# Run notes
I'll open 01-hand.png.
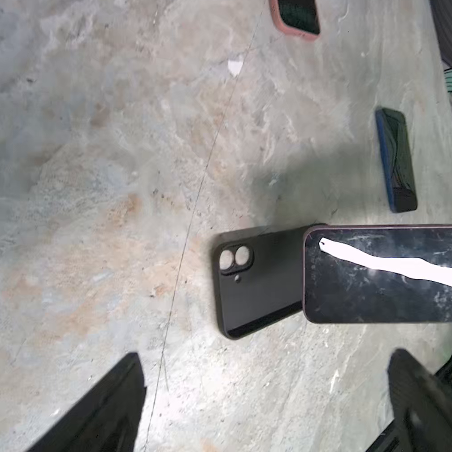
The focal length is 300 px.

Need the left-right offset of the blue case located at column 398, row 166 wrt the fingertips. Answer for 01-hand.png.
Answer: Right 20.4 centimetres.
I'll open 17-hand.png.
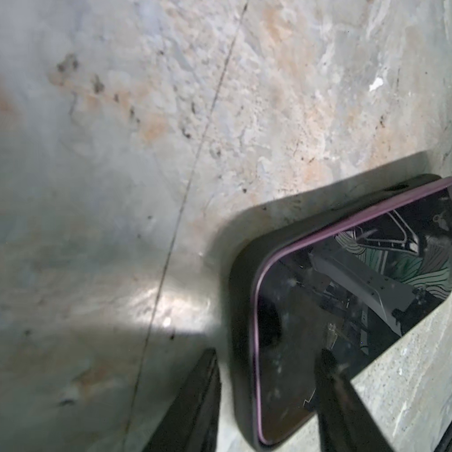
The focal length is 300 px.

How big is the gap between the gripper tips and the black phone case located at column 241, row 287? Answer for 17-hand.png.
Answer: 2.5 centimetres.
